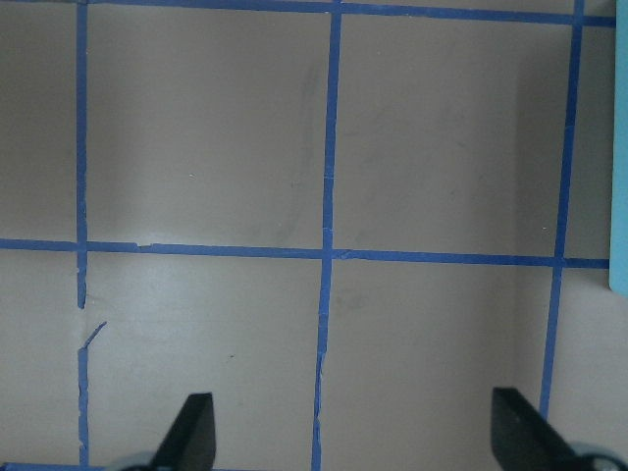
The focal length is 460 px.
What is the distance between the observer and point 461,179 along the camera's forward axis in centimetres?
46.1

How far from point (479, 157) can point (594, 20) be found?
0.174 meters

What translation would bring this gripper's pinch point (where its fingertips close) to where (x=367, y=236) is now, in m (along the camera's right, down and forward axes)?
(0.041, -0.056, 0.305)

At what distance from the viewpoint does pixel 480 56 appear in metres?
0.449

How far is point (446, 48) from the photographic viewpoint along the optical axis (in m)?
0.447

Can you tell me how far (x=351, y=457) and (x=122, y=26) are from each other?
497 mm

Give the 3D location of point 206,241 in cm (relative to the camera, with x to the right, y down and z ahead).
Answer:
(-11.1, 0.6, 46.2)

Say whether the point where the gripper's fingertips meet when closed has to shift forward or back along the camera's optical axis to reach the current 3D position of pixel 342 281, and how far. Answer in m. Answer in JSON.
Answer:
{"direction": "forward", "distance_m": 0.309}

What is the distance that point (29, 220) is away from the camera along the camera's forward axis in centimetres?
45.7

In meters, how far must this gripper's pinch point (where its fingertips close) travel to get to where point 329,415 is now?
0.351

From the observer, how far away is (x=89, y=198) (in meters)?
0.456

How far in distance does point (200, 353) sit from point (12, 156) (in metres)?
0.272

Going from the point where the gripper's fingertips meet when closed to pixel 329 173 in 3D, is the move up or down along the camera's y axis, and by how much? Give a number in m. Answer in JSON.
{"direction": "up", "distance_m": 0.120}

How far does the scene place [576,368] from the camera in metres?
0.484

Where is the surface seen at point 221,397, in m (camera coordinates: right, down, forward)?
(-0.100, 0.171, 0.480)

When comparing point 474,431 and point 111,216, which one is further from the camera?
point 474,431

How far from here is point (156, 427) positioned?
1.582ft

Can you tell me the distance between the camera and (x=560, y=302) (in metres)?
0.476

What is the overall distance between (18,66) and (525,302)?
0.561 m

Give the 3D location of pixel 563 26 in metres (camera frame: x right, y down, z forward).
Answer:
(0.244, -0.207, 0.447)

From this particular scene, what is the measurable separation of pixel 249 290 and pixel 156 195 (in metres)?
0.134

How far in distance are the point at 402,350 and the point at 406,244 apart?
11.2 centimetres

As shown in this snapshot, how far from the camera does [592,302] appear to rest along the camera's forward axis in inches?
18.78
